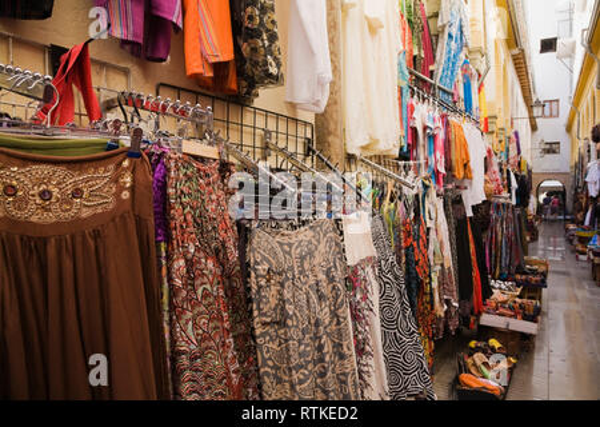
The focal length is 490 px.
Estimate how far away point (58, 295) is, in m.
1.314
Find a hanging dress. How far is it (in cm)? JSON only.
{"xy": [399, 326], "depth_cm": 222.1}
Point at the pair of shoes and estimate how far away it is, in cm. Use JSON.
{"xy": [480, 384], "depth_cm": 313.2}
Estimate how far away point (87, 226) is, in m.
1.368
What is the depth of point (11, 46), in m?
1.596
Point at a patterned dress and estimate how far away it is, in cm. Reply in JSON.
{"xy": [206, 287], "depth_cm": 153.3}
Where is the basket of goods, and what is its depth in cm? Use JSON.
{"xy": [484, 371], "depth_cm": 333.6}
